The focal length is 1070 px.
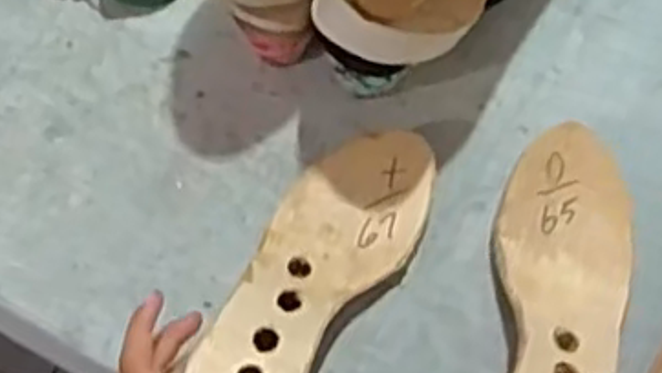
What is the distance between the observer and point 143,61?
2.304ft

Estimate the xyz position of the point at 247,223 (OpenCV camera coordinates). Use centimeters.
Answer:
(-5.2, 2.4, 66.9)

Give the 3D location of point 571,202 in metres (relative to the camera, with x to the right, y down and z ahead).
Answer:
(0.147, 0.010, 0.658)

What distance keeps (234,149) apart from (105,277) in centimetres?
11.6

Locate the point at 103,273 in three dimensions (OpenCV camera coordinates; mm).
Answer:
(-140, 53, 649)

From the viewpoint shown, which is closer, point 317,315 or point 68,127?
point 317,315

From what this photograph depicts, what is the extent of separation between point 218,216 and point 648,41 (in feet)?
1.02

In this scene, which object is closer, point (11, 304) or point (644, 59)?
point (11, 304)

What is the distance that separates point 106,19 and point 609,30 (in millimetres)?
337

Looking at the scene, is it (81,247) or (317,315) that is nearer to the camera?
(317,315)

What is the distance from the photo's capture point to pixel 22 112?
0.69 m

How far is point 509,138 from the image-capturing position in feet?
2.28

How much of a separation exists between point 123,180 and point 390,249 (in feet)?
0.57

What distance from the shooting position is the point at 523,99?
70.7 centimetres

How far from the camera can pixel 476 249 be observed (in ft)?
2.19

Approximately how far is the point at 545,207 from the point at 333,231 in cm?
13.1

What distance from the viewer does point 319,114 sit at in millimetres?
694

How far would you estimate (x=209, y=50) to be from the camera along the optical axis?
70.8 cm

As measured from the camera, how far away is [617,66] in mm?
717

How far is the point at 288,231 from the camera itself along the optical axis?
64.2 centimetres

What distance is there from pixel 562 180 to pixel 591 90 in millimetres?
83
